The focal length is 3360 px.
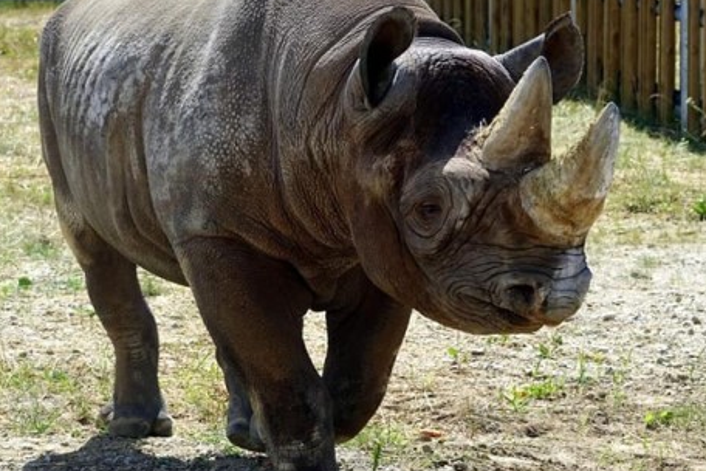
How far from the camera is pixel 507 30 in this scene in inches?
1090

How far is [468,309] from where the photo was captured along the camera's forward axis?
28.5 ft

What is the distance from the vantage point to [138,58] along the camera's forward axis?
11.2m

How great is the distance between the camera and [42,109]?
43.0 feet

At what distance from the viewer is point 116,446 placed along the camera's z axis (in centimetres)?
1219

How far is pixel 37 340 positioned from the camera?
14774mm

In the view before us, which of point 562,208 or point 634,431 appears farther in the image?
point 634,431

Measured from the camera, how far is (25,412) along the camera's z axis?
12.9 m

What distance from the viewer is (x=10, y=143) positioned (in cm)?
2358

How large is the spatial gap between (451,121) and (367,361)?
1.88 meters

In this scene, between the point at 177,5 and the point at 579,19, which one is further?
the point at 579,19

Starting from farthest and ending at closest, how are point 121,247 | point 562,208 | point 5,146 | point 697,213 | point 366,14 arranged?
1. point 5,146
2. point 697,213
3. point 121,247
4. point 366,14
5. point 562,208

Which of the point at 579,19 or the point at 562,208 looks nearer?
the point at 562,208

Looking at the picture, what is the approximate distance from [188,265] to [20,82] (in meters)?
19.4

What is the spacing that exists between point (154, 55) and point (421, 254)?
2.44 metres

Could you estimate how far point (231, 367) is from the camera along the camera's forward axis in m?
10.4

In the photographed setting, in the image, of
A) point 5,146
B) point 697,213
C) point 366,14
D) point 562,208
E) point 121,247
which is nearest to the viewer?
point 562,208

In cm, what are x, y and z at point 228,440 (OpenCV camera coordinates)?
(-44, 73, 1193)

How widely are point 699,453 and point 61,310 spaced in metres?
4.67

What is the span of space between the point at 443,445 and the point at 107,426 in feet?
4.72

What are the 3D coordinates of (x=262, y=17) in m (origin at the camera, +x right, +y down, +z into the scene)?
(-0.28, -0.67, 10.30)

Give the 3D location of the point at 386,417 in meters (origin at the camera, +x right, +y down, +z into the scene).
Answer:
(0.13, 0.69, 12.68)

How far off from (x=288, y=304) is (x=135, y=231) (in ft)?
4.33
